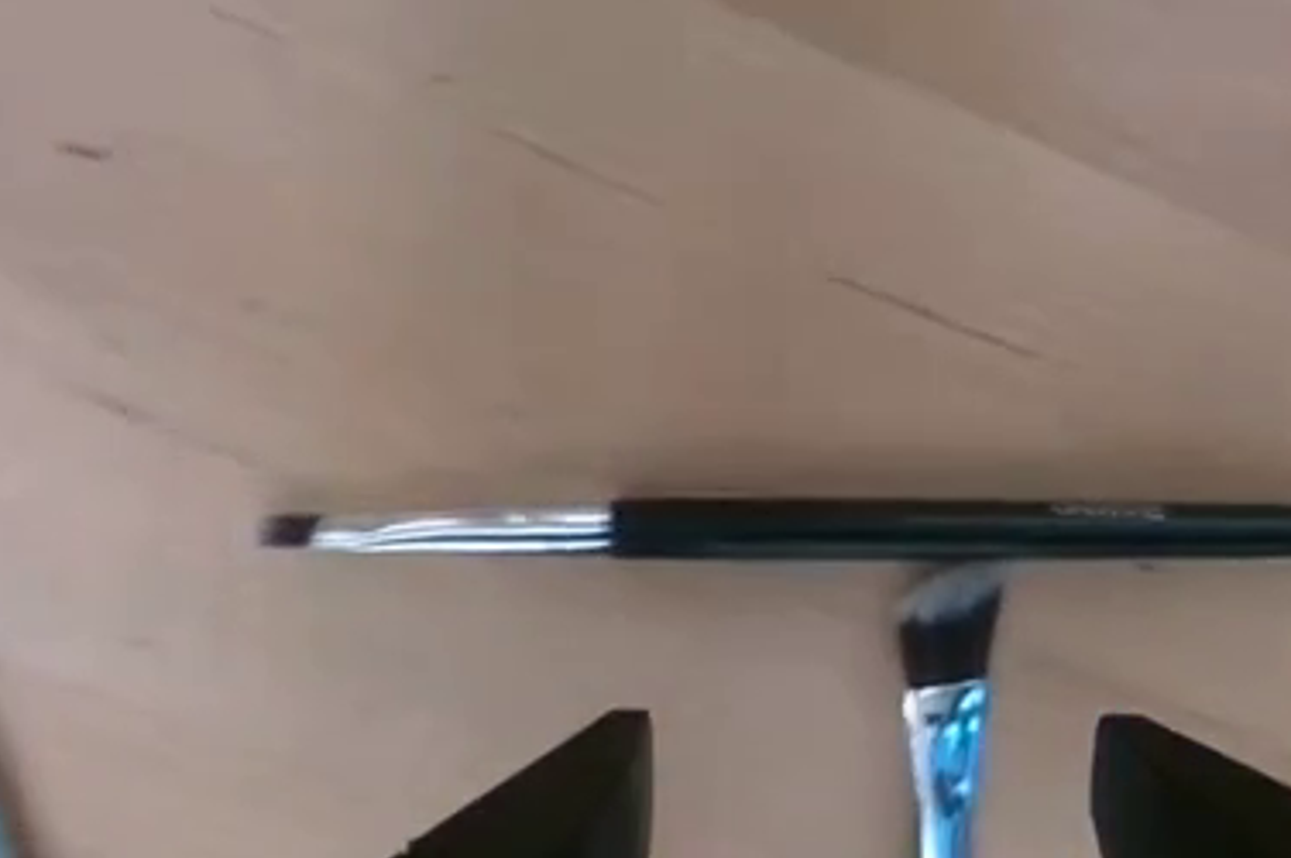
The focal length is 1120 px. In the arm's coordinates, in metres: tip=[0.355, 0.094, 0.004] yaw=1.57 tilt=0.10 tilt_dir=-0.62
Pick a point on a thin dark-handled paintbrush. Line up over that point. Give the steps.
Thin dark-handled paintbrush: pixel (939, 835)
Spot straight below the gripper: (885, 676)
Offset right in the image ≈ 0.007 m
Offset up in the image ≈ -0.021 m
Image right, in the arm's axes = (cos(yaw), sin(yaw)) = (cos(1.57), sin(1.57)) = (0.001, 1.000)
Image up, in the arm's axes = (-sin(yaw), cos(yaw)) = (-1.000, 0.001)
Move = offset right × image right + offset up × image up = 0.007 × (0.001, 1.000) + (-0.021) × (-1.000, 0.001) = (0.021, 0.007) m
New position = tip + move = (0.355, 0.094) + (0.021, 0.007) = (0.376, 0.101) m
Distance to move = √(0.021² + 0.007²) = 0.022 m
Lined up already (within 0.02 m)? 0.022 ≥ 0.02, so no
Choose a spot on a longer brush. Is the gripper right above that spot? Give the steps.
Longer brush: pixel (1066, 526)
Spot straight below the gripper: (885, 676)
Offset right in the image ≈ 0.018 m
Offset up in the image ≈ 0.019 m
Image right, in the arm's axes = (cos(yaw), sin(yaw)) = (cos(1.57), sin(1.57)) = (0.001, 1.000)
Image up, in the arm's axes = (-sin(yaw), cos(yaw)) = (-1.000, 0.001)
Move = offset right × image right + offset up × image up = 0.018 × (0.001, 1.000) + 0.019 × (-1.000, 0.001) = (-0.019, 0.018) m
New position = tip + move = (0.355, 0.094) + (-0.019, 0.018) = (0.336, 0.112) m
Distance to move = √((-0.019)² + 0.018²) = 0.026 m
Lined up (within 0.02 m)? 0.026 ≥ 0.02, so no
